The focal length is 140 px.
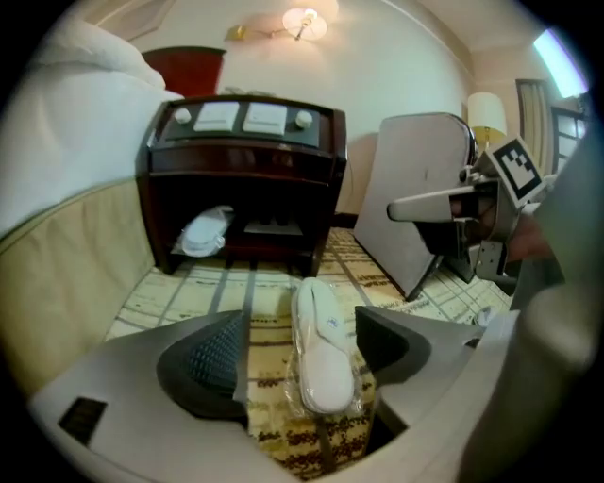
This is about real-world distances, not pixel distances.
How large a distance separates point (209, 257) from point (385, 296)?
2.082 feet

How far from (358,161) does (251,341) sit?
1007 mm

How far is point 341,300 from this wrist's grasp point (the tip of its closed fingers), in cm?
33.3

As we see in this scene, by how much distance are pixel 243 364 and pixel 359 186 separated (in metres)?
1.018

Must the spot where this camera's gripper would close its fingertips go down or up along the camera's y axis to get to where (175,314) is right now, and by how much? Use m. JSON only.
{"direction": "down", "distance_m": 0.130}

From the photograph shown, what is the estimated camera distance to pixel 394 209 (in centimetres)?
16.1

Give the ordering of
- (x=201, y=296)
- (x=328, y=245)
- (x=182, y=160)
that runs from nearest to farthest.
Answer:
(x=182, y=160)
(x=201, y=296)
(x=328, y=245)

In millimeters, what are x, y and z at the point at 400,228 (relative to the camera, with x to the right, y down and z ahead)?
(389, -36, 468)

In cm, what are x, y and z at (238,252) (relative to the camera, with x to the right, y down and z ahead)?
(-15.8, 3.8, 36.8)

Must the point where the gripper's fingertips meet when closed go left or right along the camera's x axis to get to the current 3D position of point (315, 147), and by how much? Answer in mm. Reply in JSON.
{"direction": "right", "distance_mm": 34}

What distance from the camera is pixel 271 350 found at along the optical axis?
24.3 cm

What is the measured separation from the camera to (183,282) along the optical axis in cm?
34.7

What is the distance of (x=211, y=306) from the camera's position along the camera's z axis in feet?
1.006

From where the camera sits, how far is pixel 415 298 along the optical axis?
0.400 metres

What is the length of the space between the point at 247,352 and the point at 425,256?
538 millimetres

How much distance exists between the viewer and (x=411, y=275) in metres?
0.399

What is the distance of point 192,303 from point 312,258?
13.61 inches

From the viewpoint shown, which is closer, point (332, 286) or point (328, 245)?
point (332, 286)

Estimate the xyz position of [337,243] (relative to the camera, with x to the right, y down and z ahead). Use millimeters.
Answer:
(211, 28, 731)

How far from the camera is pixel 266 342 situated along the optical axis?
0.840 ft

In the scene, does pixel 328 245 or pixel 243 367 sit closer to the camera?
pixel 243 367

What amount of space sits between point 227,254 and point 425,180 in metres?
0.652

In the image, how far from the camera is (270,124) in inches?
10.16

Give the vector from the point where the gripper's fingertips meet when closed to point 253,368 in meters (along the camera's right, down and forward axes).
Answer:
(-0.089, 0.188, 0.094)

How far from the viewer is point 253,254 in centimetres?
37.9

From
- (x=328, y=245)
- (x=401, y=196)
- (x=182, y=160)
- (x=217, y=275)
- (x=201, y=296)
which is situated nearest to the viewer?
(x=182, y=160)

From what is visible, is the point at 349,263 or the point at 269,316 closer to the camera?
the point at 269,316
